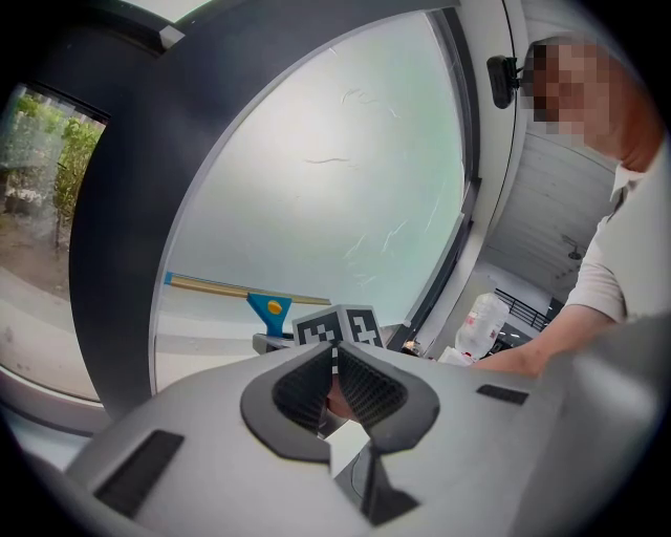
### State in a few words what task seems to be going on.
Cleaning a glass pane.

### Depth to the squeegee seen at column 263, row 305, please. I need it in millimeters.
257

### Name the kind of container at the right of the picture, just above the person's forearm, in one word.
Bottle

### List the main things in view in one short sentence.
A gripper, a squeegee, a glass pane in a dark frame, a person in a light shirt, a clear bottle, black-and-white markers and some plants outside are in view.

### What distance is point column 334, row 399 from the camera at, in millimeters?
166

